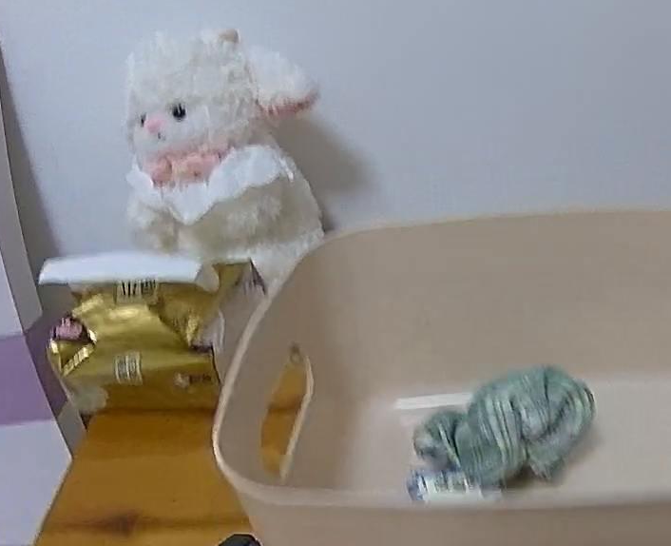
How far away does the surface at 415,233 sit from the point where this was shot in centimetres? approximately 37.9cm
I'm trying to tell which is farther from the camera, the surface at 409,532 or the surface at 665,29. the surface at 665,29
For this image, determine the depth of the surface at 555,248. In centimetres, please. approximately 37.0cm
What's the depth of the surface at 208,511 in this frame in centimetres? approximately 38.2cm
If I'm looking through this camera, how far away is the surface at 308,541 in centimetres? approximately 22.2cm
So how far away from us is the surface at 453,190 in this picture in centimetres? approximately 62.8cm
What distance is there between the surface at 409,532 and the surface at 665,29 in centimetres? approximately 50.7cm
